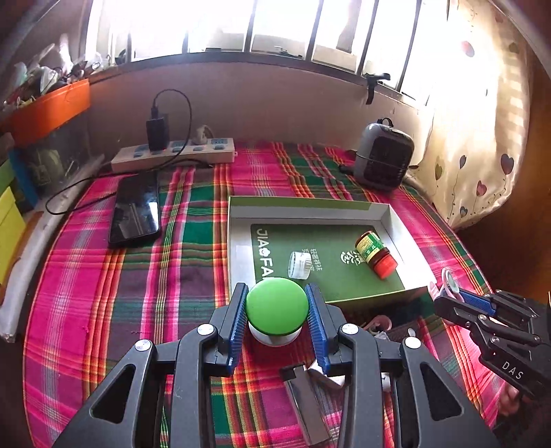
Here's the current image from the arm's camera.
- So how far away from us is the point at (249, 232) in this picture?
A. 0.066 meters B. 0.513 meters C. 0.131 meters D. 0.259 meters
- D
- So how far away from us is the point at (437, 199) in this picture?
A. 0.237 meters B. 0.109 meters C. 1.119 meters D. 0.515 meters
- D
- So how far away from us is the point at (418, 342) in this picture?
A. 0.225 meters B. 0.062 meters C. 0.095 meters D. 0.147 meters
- B
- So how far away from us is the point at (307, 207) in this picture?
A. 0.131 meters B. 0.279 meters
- B
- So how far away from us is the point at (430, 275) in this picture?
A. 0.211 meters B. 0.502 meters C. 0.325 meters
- A
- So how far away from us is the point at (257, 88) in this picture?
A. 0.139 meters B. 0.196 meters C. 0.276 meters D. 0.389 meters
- D
